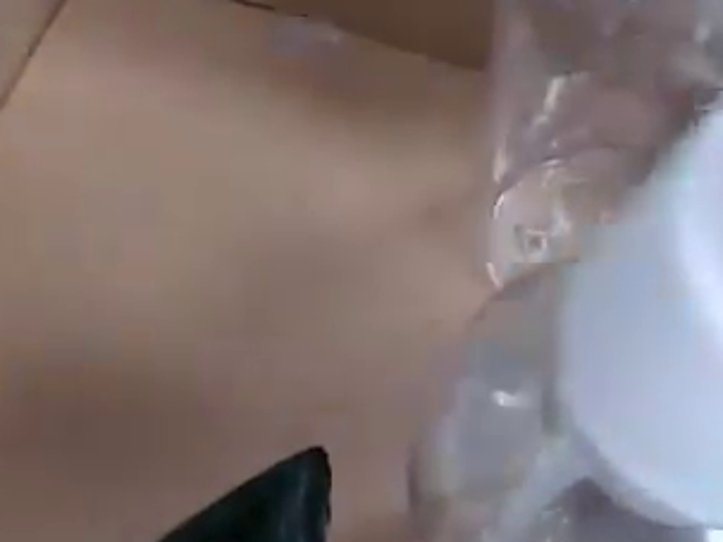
Please estimate how far the spot at (478, 244) lies from the spot at (249, 60).
1) 0.058 m
2) 0.431 m
3) 0.221 m
4) 0.114 m
1) 0.058 m
For the log: distance between the spot at (411, 144) and the spot at (158, 376)?
1) 0.228 m
2) 0.063 m
3) 0.432 m
4) 0.120 m
2) 0.063 m
What's the camera's distance to the spot at (27, 182)?
1) 0.202 m
2) 0.422 m
3) 0.097 m
1) 0.202 m
Along the viewing direction, how far away is the spot at (68, 72)?
1) 0.211 m
2) 0.123 m
1) 0.211 m
In the actual world, the spot at (75, 53) is how far from the spot at (27, 182)?
1) 0.029 m
2) 0.043 m
1) 0.029 m
How far away from the viewer does the spot at (478, 244) sit?
1) 0.856 m
2) 0.405 m
3) 0.192 m
4) 1.809 m
3) 0.192 m
